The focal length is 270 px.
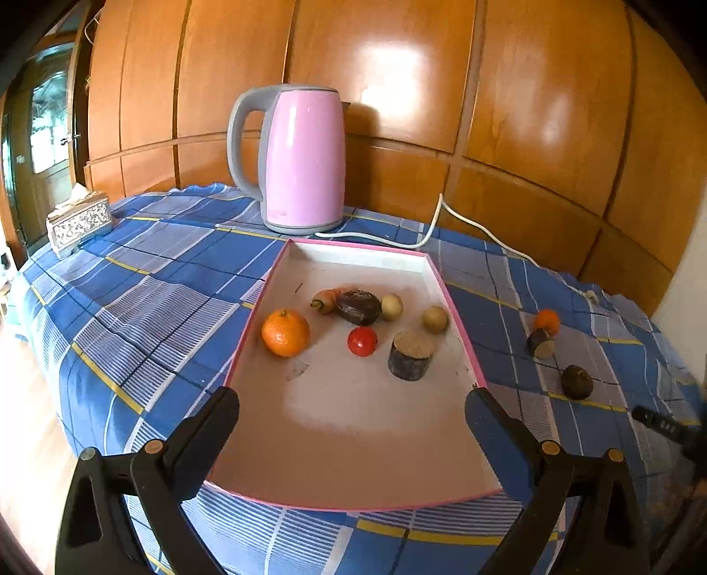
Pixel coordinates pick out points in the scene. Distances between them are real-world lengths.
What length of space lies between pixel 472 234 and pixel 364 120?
0.312 m

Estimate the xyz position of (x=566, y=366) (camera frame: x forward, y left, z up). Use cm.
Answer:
(25.3, -26.6, -7.2)

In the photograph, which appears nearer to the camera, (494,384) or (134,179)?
(494,384)

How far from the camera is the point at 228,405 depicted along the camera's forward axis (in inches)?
3.63

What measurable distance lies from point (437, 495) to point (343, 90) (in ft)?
2.009

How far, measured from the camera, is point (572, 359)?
26.3cm

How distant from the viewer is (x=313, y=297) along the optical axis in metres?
0.284

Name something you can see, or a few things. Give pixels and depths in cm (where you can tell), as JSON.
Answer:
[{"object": "pink kettle", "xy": [303, 159], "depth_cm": 34.1}, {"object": "pink-rimmed tray", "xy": [460, 327], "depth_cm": 23.3}, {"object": "red tomato", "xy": [363, 341], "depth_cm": 21.5}, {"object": "silver tissue box", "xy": [78, 224]}, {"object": "small dark cylinder", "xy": [540, 344], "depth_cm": 24.9}, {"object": "big orange", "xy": [285, 332], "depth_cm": 20.0}]

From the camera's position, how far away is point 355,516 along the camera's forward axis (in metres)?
0.127

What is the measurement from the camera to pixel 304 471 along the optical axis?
14.5 centimetres

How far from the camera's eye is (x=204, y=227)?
415 millimetres

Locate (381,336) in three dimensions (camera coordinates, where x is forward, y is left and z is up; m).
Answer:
(0.248, -0.028, -0.027)

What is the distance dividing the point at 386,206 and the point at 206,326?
430 millimetres

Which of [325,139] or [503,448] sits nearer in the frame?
[503,448]

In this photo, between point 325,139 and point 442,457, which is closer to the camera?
point 442,457

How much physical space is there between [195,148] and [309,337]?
27.19 inches

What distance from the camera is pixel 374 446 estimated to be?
0.164m

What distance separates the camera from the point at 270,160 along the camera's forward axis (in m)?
0.342
